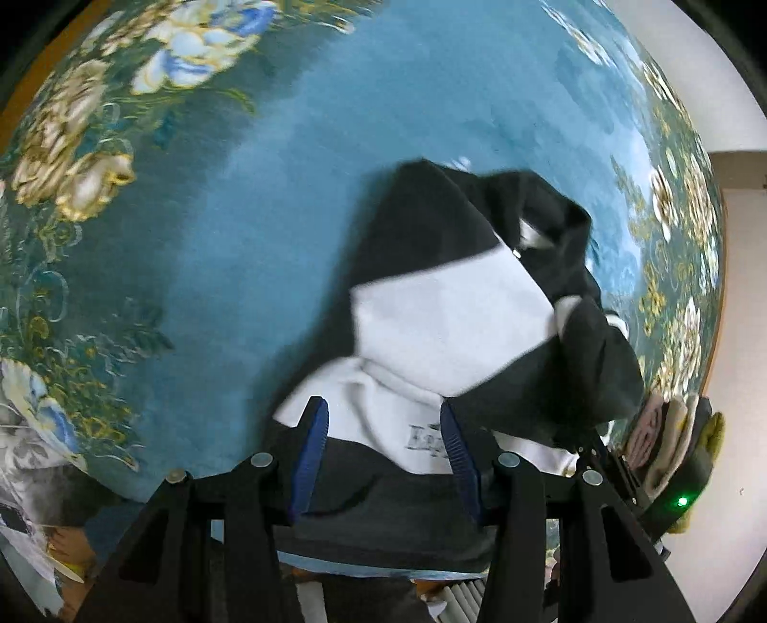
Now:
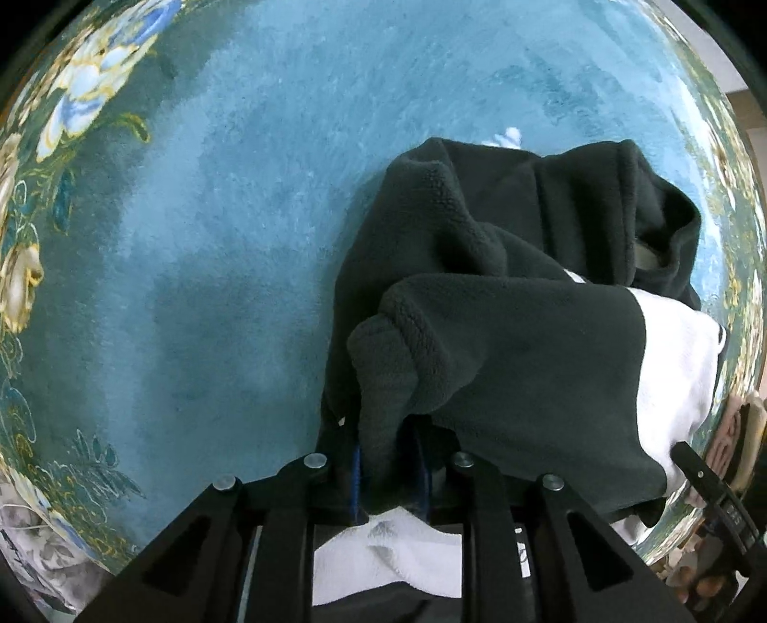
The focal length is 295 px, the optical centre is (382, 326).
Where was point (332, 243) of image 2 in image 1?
[358, 198]
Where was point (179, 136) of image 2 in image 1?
[278, 117]
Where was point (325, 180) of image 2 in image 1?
[360, 167]
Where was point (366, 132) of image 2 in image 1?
[385, 147]
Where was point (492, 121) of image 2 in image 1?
[454, 152]
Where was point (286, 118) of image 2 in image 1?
[345, 129]
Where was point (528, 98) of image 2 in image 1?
[480, 141]
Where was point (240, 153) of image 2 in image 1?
[316, 140]
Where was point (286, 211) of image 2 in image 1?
[337, 177]
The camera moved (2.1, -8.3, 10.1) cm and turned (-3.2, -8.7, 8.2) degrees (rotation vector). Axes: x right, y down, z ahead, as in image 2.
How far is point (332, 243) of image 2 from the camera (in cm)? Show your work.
In image 1: (358, 198)
Lens distortion: too large to triangulate
Depth by eye ≈ 12.7 cm
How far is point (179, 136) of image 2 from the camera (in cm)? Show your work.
In image 1: (278, 117)
Lens distortion: too large to triangulate
Depth by eye ≈ 10.5 cm
